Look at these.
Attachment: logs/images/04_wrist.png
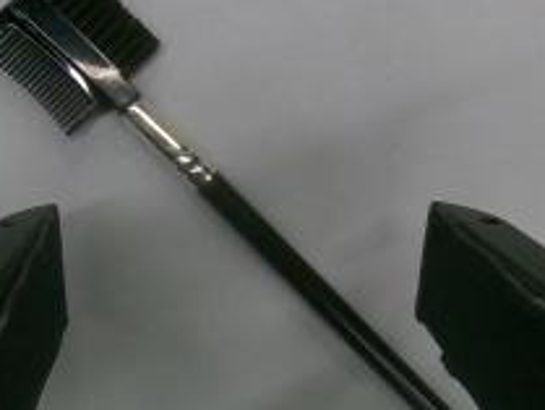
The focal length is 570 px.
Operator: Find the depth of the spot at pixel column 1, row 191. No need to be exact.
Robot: The spot at pixel column 1, row 191 has a depth from the camera of 10 centimeters.
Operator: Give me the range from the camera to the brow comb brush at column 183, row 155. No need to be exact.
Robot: The estimated depth of the brow comb brush at column 183, row 155 from the camera is 11 centimeters.
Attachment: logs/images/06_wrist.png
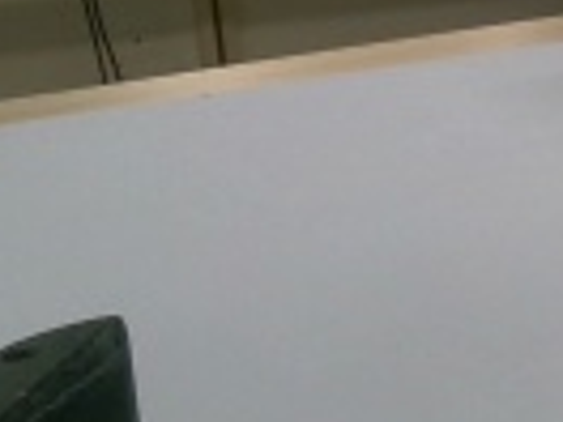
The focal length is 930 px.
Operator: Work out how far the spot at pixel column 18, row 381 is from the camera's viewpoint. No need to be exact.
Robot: In camera coordinates, the spot at pixel column 18, row 381 has a depth of 8 centimeters.
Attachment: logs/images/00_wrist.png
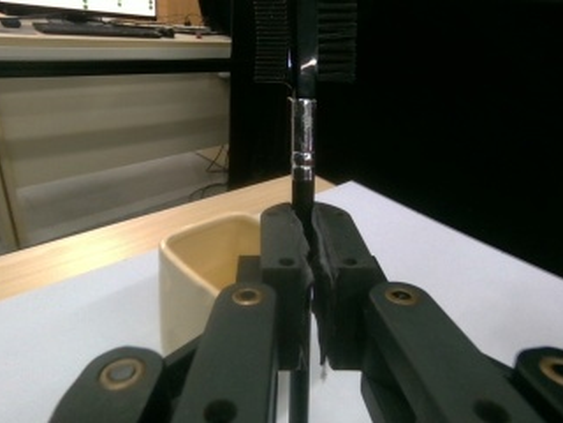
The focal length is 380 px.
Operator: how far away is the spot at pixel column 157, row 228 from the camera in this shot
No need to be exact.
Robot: The depth of the spot at pixel column 157, row 228 is 48 centimeters.
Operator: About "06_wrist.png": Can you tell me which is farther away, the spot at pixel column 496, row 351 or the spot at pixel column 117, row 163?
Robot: Of the spot at pixel column 496, row 351 and the spot at pixel column 117, row 163, the camera is farther from the spot at pixel column 117, row 163.
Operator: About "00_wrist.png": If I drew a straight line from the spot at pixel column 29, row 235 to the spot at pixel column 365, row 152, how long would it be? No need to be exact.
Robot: Between the spot at pixel column 29, row 235 and the spot at pixel column 365, row 152, the distance is 128 centimeters.
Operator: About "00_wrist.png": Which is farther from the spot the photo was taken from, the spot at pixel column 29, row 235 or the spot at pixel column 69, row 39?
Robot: Between the spot at pixel column 29, row 235 and the spot at pixel column 69, row 39, the object deeper in the scene is the spot at pixel column 29, row 235.
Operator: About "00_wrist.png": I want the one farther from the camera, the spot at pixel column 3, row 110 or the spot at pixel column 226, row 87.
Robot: Ranking the spot at pixel column 3, row 110 and the spot at pixel column 226, row 87 by depth, the farther comes out as the spot at pixel column 226, row 87.
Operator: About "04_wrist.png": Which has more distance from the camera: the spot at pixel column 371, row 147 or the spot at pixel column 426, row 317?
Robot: Depth comparison of the spot at pixel column 426, row 317 and the spot at pixel column 371, row 147: the farther is the spot at pixel column 371, row 147.
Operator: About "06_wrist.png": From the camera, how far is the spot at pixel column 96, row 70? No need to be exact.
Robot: The spot at pixel column 96, row 70 sits 154 centimeters from the camera.
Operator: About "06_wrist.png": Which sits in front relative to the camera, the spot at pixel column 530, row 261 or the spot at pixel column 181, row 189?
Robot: Out of the spot at pixel column 530, row 261 and the spot at pixel column 181, row 189, closest to the camera is the spot at pixel column 530, row 261.
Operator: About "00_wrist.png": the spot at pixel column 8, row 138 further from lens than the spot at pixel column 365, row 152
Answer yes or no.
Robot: yes
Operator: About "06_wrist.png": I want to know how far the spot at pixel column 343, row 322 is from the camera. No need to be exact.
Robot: The spot at pixel column 343, row 322 is at a depth of 29 centimeters.
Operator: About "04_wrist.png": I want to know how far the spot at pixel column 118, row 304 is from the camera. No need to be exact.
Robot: The spot at pixel column 118, row 304 lies at roughly 11 centimeters from the camera.
